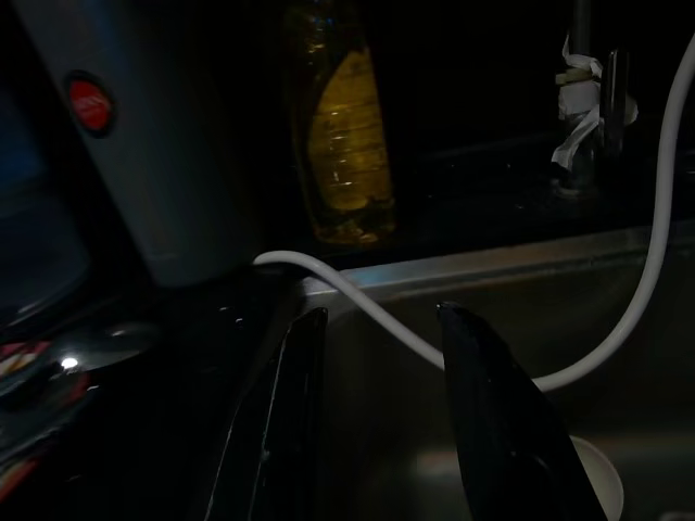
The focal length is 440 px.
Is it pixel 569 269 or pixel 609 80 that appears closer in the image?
pixel 609 80

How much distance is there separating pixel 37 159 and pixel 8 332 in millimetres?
190

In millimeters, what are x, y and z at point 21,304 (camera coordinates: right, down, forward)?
(-274, 42, 367)

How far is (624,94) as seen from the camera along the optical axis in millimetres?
313

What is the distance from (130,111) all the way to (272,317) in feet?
0.599

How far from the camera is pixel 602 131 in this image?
327 millimetres

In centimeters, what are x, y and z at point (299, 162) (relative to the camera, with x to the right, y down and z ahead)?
(-4.4, -8.3, 39.5)

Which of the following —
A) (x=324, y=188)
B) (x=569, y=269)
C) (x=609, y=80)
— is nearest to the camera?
(x=609, y=80)

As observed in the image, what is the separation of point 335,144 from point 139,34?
6.60 inches

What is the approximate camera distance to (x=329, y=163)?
1.297 ft

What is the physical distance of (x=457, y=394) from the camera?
0.292ft

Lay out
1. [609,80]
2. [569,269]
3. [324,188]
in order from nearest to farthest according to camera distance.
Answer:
1. [609,80]
2. [569,269]
3. [324,188]

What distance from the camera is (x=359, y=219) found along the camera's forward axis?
15.83 inches

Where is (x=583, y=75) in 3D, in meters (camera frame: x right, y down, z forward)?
(0.186, -0.141, 0.346)

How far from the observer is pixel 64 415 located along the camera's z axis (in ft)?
0.692

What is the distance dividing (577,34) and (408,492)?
15.97 inches

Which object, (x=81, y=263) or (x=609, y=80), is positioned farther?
(x=81, y=263)

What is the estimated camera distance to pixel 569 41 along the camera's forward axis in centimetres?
34.8

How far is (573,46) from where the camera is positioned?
346 millimetres

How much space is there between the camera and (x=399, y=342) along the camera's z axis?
359 millimetres

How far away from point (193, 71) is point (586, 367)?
0.375 metres

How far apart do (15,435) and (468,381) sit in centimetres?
22.4

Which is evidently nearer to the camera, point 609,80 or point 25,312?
point 609,80
